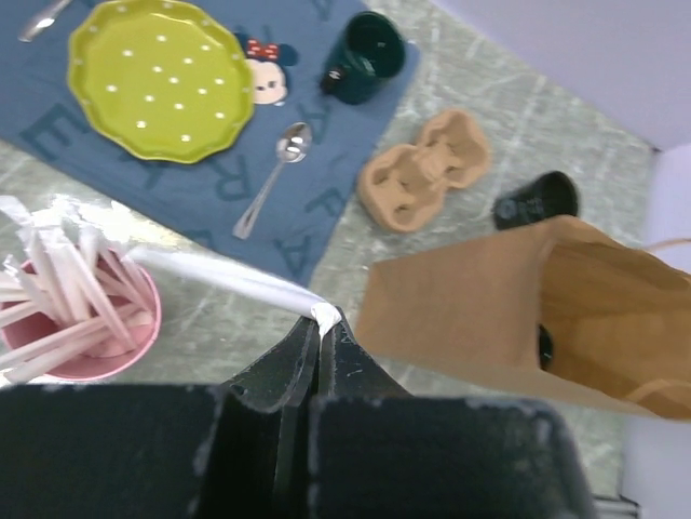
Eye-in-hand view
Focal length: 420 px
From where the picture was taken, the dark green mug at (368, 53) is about 57 cm away.
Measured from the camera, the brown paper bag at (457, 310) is 38 cm away.
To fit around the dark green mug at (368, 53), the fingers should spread 8 cm.
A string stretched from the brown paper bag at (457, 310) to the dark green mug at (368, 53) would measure 38 cm.
